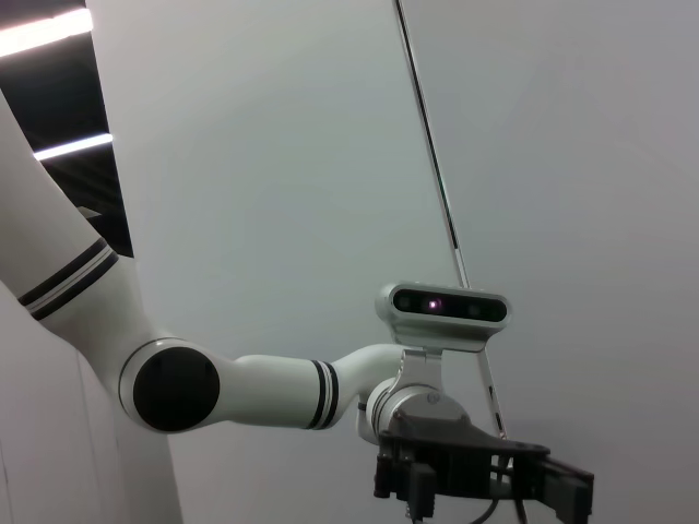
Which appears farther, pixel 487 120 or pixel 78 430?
pixel 78 430

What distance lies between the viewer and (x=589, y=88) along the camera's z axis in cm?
72.5

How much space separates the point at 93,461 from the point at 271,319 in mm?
1728

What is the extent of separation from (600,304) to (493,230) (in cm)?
13.3

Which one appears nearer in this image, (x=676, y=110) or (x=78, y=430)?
(x=676, y=110)

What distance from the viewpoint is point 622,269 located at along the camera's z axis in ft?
2.269

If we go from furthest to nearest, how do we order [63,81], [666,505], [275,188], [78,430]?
[63,81] > [78,430] > [275,188] > [666,505]

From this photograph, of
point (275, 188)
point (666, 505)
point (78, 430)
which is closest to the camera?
point (666, 505)

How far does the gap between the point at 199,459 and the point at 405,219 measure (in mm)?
350

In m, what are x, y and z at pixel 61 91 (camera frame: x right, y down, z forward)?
(-1.272, -0.745, 2.879)

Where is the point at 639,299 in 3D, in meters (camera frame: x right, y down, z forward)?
(0.290, 0.037, 0.683)

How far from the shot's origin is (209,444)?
0.737 m

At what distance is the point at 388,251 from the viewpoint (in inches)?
28.87

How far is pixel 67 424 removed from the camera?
7.079ft

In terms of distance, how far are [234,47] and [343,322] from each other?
0.363 m

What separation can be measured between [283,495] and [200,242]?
30.1 centimetres

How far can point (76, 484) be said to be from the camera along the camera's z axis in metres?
2.135

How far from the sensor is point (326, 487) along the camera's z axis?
27.80 inches

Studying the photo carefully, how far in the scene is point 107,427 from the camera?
88.56 inches

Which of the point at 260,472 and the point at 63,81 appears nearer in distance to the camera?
the point at 260,472

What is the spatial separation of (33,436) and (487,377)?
183.5cm

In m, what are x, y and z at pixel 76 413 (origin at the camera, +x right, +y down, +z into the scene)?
(-0.919, 0.492, 2.194)

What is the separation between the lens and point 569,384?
0.679 meters
